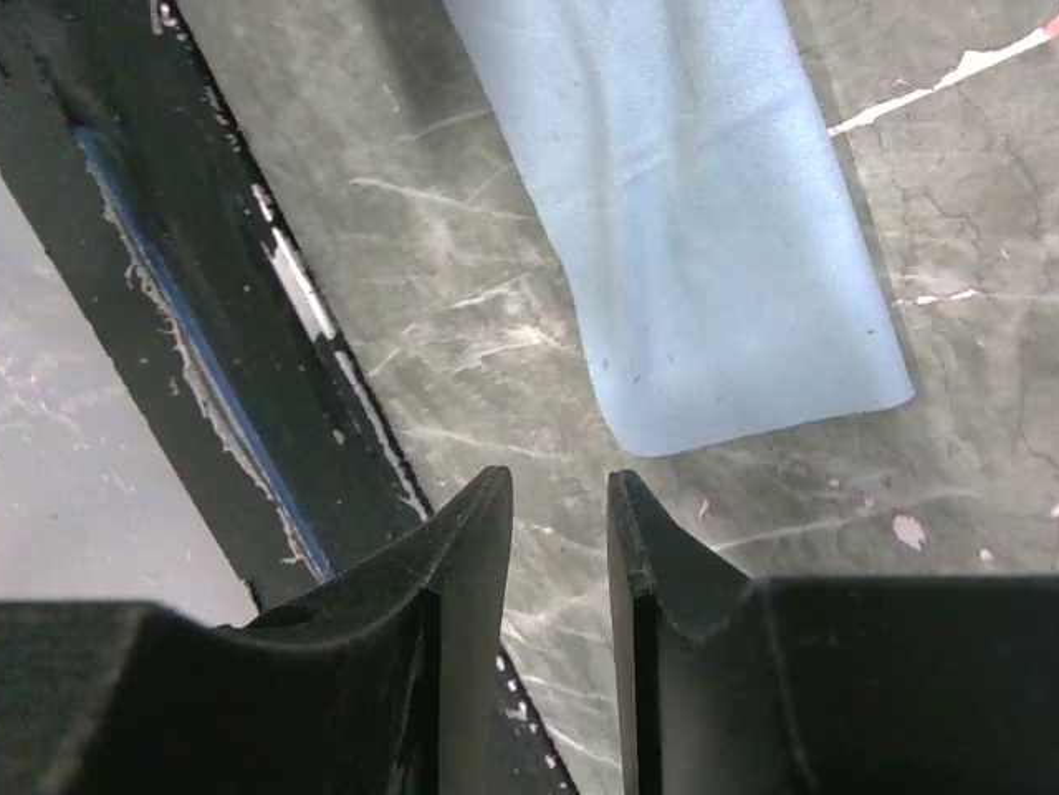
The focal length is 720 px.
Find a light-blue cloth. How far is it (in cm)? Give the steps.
Pixel: (649, 91)
Endpoints: (553, 245), (829, 145)
Apparent span = sqrt((829 - 553)**2 + (245 - 145)**2) = 294 px
True span ~ 6.4 cm
Distance from the camera = focal length * true span / apparent span = 720 * 6.4 / 294 = 15.7 cm
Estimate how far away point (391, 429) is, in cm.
21.9
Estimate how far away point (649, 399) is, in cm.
17.3
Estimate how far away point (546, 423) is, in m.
0.19
